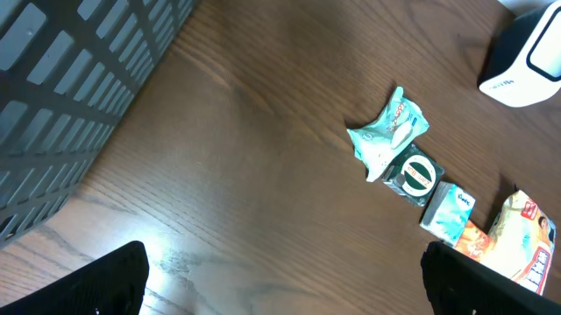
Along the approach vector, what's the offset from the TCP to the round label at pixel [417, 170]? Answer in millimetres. About 268 mm.
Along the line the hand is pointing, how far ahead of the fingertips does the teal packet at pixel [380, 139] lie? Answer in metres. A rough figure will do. About 0.26 m.
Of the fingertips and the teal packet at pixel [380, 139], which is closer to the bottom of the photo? The fingertips.
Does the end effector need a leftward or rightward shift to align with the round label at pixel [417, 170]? Right.
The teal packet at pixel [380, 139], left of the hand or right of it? Right.
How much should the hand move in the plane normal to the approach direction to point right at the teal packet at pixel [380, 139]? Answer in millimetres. Right: 125 mm / down: 65 mm.
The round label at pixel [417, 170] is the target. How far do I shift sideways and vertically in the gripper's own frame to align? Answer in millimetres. Right: 183 mm / down: 111 mm.
